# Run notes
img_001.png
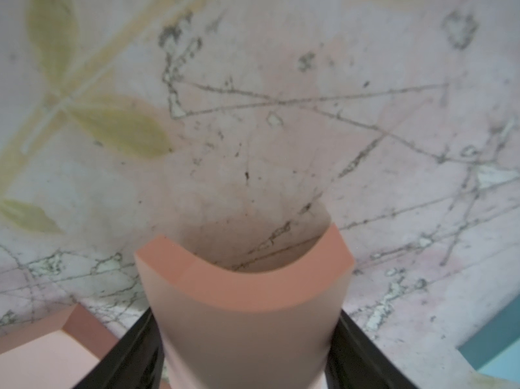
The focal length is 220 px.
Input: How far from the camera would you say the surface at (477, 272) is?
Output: The surface at (477, 272) has a depth from the camera of 10.2 cm.
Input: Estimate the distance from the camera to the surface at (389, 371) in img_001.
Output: From where the picture was taken, the surface at (389, 371) in img_001 is about 6.5 cm away.
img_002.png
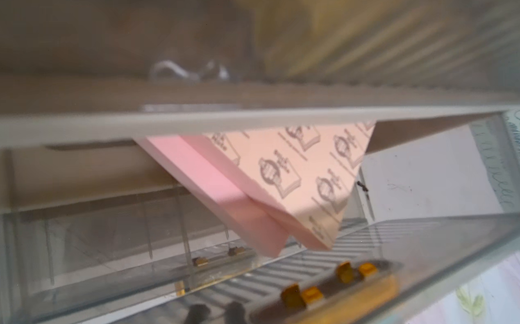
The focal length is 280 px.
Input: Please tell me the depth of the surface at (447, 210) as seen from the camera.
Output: The depth of the surface at (447, 210) is 37.5 cm.
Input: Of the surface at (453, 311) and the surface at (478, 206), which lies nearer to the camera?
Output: Comparing the surface at (453, 311) and the surface at (478, 206), the smaller distance from the camera belongs to the surface at (453, 311).
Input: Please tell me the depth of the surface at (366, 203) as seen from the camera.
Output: The surface at (366, 203) lies at roughly 30.3 cm from the camera.
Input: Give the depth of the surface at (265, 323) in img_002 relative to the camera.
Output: The range from the camera to the surface at (265, 323) in img_002 is 9.5 cm.
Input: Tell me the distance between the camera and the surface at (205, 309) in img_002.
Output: From where the picture was taken, the surface at (205, 309) in img_002 is about 13.5 cm away.
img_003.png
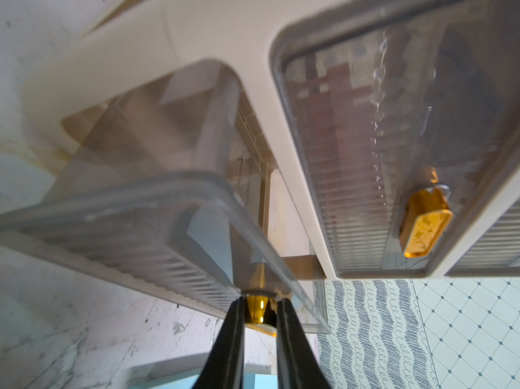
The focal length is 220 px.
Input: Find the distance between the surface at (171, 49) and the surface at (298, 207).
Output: Going straight from the surface at (171, 49) to the surface at (298, 207) covers 7.1 cm.
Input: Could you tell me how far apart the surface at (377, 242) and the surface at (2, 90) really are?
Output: The 3D distance between the surface at (377, 242) and the surface at (2, 90) comes to 17.5 cm.
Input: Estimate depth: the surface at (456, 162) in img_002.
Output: The z-distance from the camera to the surface at (456, 162) in img_002 is 41.6 cm.
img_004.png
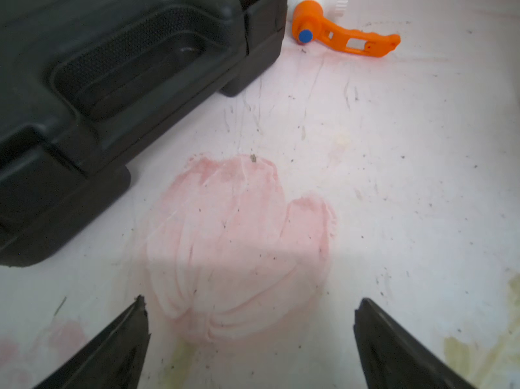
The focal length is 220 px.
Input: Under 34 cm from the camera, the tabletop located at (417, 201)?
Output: Yes.
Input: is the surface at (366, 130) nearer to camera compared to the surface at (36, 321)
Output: No.
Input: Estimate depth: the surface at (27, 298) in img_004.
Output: By my estimate, the surface at (27, 298) in img_004 is 10.9 cm from the camera.
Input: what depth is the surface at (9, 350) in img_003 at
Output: Measured from the camera, the surface at (9, 350) in img_003 is 6.8 cm away.
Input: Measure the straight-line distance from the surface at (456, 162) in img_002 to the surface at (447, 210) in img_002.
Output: distance from the surface at (456, 162) in img_002 to the surface at (447, 210) in img_002 is roughly 7.7 cm
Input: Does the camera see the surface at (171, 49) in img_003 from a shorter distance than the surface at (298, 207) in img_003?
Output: Yes.
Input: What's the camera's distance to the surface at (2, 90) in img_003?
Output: The surface at (2, 90) in img_003 is at a depth of 7.2 cm.
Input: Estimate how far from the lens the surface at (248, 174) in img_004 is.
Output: The range from the camera to the surface at (248, 174) in img_004 is 14.8 cm.
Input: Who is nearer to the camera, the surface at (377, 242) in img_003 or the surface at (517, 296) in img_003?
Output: Comparing the surface at (377, 242) in img_003 and the surface at (517, 296) in img_003, the smaller distance from the camera belongs to the surface at (377, 242) in img_003.
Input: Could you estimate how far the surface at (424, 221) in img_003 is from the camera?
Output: The distance between the lens and the surface at (424, 221) in img_003 is 9.1 cm.
